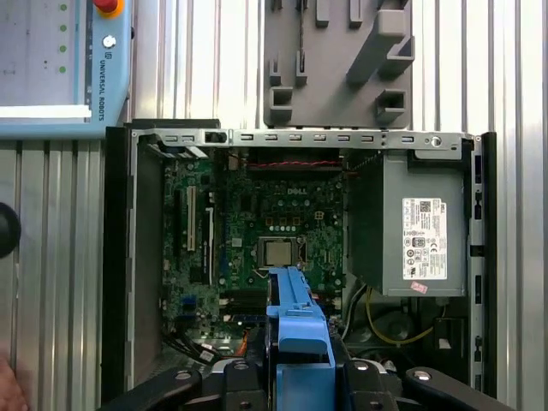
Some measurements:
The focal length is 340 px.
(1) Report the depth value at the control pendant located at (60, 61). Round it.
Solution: 45 centimeters.
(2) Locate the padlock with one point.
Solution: No padlock visible.
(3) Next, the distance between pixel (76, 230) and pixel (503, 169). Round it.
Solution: 61 centimeters.
